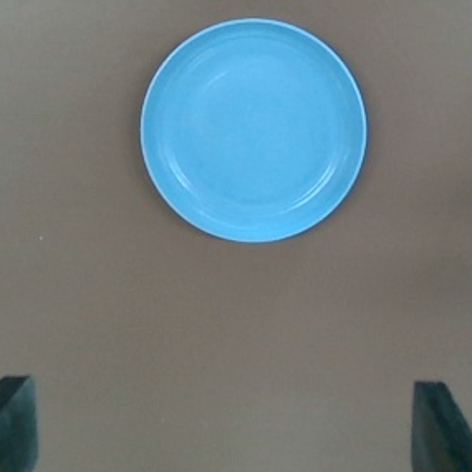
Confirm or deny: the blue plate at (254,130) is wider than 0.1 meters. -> Yes
